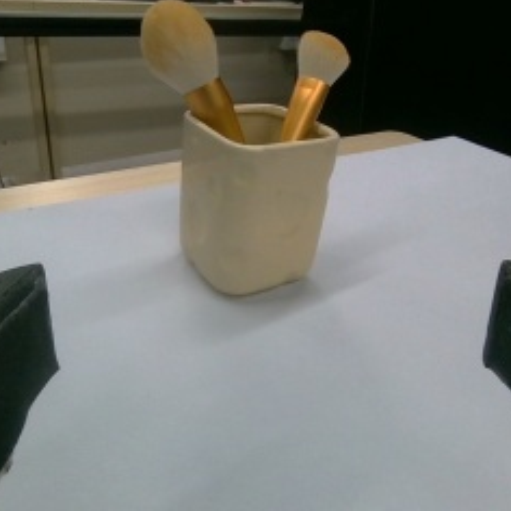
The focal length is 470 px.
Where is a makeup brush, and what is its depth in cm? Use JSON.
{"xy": [178, 35], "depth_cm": 26.7}
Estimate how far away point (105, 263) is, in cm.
34.4
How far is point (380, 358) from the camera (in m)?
0.281
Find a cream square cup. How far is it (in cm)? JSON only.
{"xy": [254, 187], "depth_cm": 27.2}
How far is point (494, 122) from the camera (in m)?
1.104
